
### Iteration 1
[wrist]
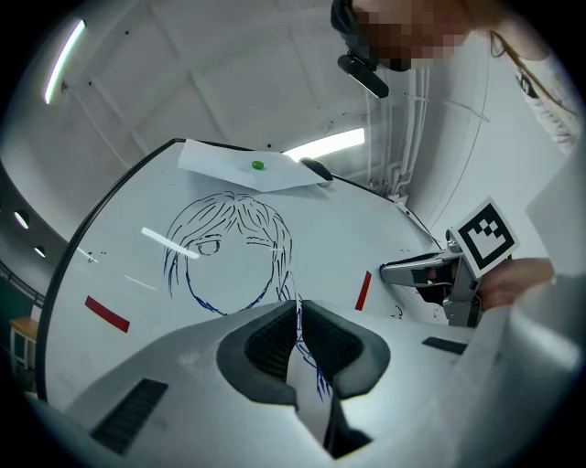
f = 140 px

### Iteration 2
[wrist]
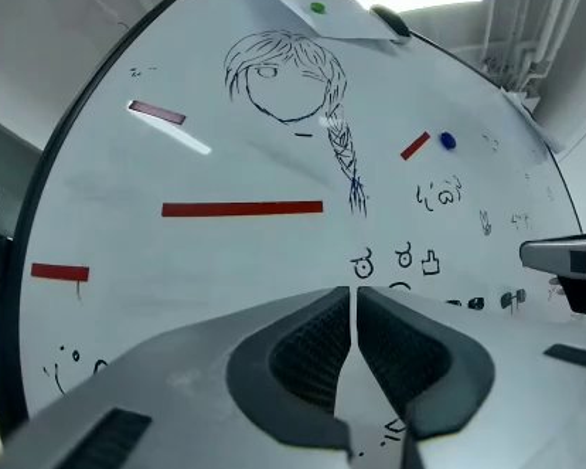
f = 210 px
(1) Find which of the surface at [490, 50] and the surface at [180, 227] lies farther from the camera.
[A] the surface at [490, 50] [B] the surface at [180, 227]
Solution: A
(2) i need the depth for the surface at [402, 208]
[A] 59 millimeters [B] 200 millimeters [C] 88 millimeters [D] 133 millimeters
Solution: B
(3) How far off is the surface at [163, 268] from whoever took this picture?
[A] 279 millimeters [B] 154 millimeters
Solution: B
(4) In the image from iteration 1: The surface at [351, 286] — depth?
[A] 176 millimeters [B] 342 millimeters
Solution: A
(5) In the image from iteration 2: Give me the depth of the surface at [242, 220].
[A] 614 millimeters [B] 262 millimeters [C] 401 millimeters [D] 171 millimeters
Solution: D
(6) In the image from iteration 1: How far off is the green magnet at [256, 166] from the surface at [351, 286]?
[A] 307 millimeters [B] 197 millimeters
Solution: A
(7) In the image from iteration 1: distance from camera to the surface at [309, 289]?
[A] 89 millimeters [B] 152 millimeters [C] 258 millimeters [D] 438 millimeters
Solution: B
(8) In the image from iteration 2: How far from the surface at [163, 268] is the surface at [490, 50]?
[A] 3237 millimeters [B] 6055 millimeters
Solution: A
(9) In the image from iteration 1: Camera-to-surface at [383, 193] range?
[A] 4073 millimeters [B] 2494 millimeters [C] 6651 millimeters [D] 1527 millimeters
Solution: B
